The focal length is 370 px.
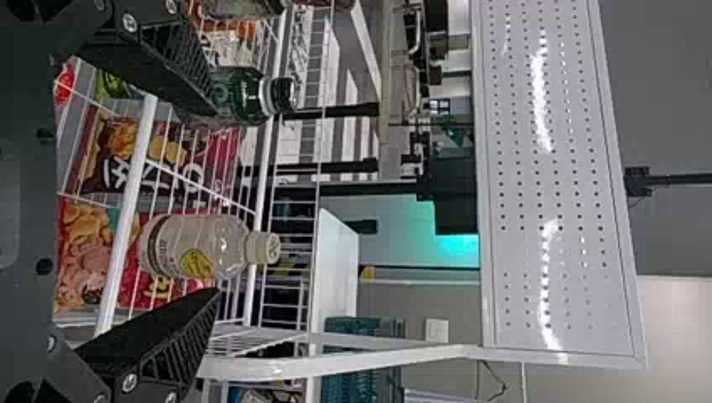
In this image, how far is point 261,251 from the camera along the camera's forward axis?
0.325 m

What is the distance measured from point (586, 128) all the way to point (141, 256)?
578 millimetres

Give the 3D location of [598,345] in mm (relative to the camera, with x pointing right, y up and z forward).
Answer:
(286, -175, 436)

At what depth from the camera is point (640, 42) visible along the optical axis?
270.3 cm

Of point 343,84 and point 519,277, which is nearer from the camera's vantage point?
point 519,277

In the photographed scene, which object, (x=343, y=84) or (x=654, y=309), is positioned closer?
(x=654, y=309)

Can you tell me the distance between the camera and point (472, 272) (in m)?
2.093

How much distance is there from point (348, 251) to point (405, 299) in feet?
2.264

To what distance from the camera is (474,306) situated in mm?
1988

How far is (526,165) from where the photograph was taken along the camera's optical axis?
517mm

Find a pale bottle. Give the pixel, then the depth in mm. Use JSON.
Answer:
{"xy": [202, 245], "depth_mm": 316}

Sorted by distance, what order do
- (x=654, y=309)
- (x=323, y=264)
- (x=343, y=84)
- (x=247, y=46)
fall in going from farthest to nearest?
(x=343, y=84) > (x=654, y=309) > (x=323, y=264) > (x=247, y=46)

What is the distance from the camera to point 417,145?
8.751 meters

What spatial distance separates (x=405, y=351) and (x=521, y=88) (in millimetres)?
426

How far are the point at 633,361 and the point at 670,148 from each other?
2.606 meters

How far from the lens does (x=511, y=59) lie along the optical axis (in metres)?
0.576

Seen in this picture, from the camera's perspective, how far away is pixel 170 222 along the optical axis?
334 millimetres

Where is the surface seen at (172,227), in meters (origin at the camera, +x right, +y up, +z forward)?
(-0.172, -0.025, 0.329)
